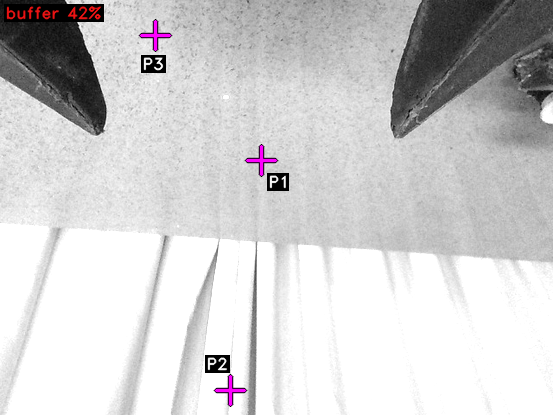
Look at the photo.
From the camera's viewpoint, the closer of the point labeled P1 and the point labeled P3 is the point labeled P3.
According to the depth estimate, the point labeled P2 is 52 cm from the camera.
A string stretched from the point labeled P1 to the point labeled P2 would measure 35 cm.
